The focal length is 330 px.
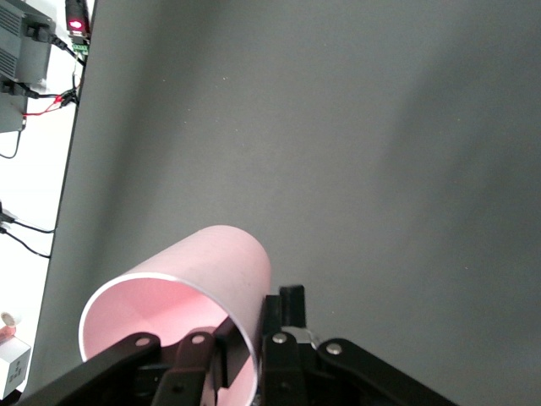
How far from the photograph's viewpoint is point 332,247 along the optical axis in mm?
560

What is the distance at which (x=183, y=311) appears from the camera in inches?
8.22

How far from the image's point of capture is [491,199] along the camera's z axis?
1.571 feet

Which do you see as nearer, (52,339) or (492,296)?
(492,296)

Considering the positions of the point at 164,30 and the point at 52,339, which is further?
the point at 52,339

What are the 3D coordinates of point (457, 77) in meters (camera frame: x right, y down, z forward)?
(0.251, -0.172, 0.440)

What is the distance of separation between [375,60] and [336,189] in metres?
0.197

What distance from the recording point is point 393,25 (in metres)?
0.438

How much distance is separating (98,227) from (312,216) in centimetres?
44.2

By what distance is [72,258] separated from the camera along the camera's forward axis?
0.714m

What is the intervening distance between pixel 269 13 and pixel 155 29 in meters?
0.185

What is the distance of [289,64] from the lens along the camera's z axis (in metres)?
0.484

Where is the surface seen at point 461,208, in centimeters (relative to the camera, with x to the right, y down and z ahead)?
(28.5, 0.6, 49.2)

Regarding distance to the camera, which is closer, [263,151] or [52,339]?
[263,151]

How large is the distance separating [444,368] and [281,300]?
1.905 ft

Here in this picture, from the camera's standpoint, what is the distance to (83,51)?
550mm

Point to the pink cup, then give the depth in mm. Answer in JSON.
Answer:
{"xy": [211, 271], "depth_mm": 145}

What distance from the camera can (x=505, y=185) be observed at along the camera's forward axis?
469 mm
